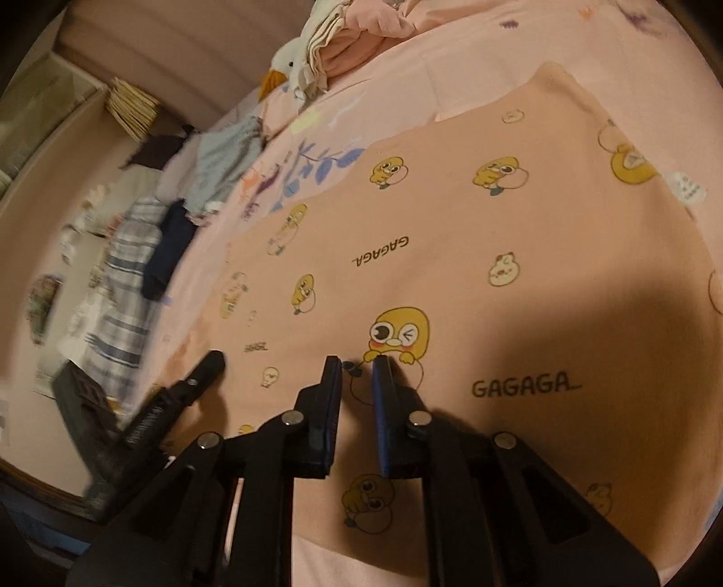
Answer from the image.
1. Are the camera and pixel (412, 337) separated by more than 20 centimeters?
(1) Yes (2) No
(2)
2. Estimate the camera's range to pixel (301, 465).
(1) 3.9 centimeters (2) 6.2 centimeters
(2)
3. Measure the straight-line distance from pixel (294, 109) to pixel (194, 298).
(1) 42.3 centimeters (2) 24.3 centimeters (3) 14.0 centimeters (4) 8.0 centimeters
(1)
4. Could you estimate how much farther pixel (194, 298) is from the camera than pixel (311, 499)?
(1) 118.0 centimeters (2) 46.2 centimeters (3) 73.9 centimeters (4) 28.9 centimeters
(4)
